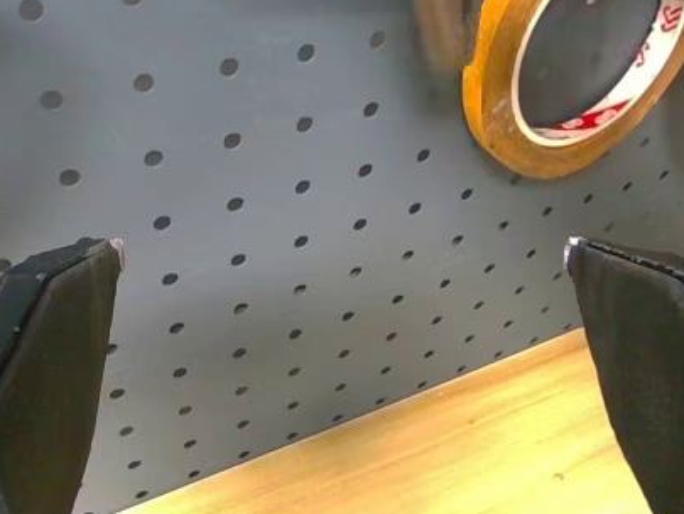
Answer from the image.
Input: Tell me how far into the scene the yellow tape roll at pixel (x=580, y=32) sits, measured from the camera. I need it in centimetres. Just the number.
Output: 23
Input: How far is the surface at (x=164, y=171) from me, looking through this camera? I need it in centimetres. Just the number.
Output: 20
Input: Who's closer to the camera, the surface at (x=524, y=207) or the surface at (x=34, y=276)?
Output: surface at (x=34, y=276)
